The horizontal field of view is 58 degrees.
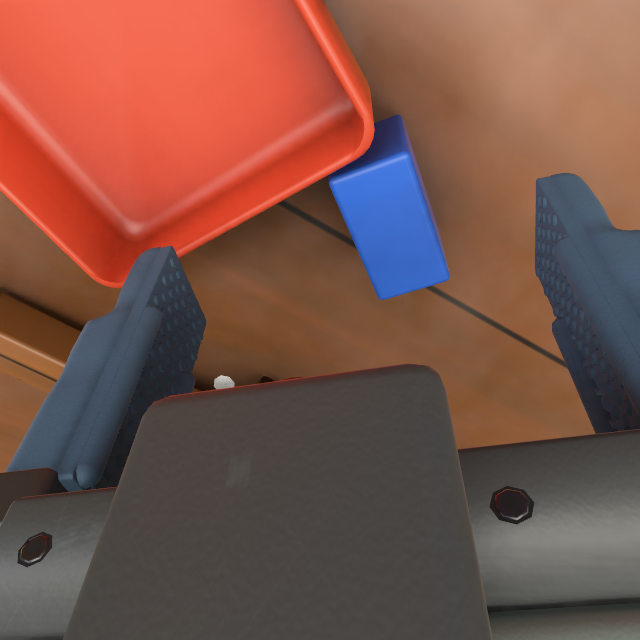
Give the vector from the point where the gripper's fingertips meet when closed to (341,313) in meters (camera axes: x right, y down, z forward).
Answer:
(0.000, 0.014, 0.091)

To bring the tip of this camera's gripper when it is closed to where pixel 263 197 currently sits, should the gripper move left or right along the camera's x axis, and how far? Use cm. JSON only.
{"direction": "left", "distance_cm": 2.7}

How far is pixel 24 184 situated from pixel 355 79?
110mm

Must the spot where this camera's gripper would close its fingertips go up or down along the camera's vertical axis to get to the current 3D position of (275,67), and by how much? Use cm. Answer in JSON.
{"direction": "up", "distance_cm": 6.3}

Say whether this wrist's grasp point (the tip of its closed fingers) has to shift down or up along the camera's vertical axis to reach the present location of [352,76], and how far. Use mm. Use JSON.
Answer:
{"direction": "up", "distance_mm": 50}

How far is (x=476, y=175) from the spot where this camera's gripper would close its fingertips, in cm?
7.6

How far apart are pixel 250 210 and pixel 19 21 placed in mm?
90

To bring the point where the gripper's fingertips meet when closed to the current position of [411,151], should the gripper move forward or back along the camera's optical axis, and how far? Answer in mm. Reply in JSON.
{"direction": "forward", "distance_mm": 25}

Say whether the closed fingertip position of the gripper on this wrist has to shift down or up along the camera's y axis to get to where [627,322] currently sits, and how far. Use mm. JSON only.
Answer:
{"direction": "down", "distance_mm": 18}

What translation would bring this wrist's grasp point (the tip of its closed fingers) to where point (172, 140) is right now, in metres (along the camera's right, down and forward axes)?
(-0.060, -0.045, 0.041)

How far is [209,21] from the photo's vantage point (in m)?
0.174

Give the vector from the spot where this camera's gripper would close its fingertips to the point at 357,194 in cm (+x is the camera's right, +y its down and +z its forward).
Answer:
(0.2, -2.1, 1.9)

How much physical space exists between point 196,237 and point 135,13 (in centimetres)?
6.9

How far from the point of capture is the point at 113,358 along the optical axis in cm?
12.2

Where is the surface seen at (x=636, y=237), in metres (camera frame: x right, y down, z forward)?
(0.062, -0.016, 0.113)

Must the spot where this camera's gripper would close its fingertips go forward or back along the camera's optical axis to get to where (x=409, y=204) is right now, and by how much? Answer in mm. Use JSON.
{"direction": "forward", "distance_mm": 21}

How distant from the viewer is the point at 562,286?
0.129 m

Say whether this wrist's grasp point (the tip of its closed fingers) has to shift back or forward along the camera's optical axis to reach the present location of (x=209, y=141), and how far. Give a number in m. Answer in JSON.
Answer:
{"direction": "forward", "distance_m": 0.041}

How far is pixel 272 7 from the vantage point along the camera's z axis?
0.561 ft

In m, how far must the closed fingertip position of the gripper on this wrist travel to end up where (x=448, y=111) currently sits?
0.071
